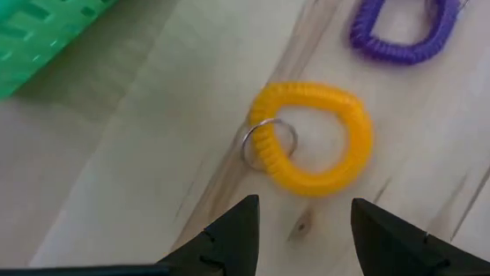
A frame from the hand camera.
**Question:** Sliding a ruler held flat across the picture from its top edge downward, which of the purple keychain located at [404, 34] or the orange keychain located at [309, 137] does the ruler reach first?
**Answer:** the purple keychain

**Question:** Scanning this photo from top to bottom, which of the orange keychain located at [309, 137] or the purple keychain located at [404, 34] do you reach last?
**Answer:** the orange keychain

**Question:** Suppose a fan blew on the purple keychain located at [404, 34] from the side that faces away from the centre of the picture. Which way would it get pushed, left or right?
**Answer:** left

